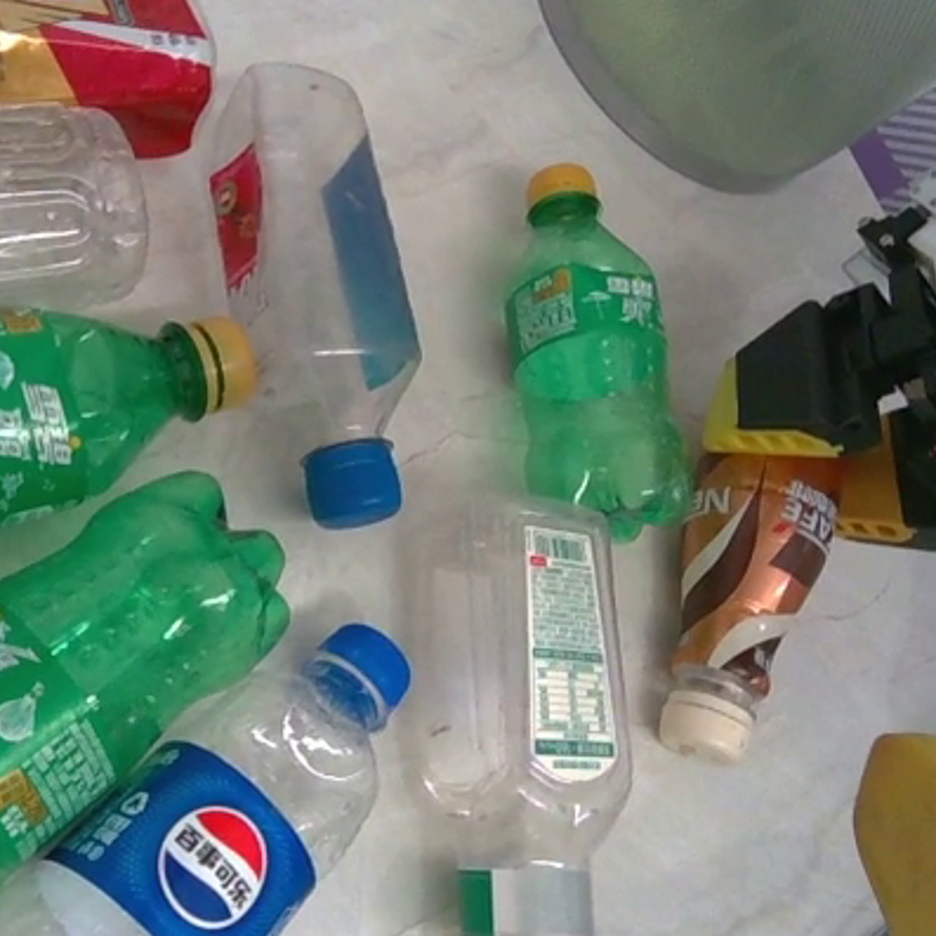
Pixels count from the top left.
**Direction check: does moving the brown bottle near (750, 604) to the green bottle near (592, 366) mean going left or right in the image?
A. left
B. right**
A

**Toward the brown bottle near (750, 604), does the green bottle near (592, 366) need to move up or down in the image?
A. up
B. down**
B

